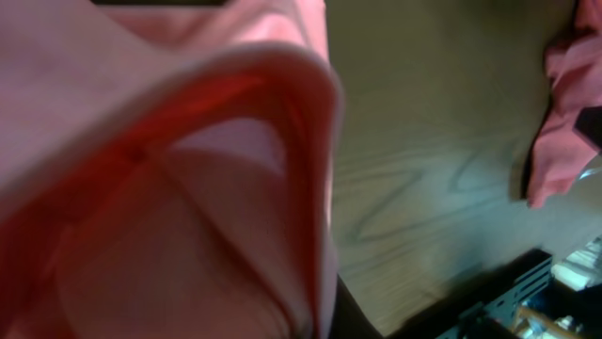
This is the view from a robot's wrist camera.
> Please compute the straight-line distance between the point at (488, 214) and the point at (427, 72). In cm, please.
Roughly 22.2 centimeters
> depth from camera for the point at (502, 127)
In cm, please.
Roughly 35.2 centimeters
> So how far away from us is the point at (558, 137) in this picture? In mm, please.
Roughly 385 millimeters
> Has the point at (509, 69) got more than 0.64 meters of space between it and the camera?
No
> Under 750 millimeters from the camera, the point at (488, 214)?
Yes
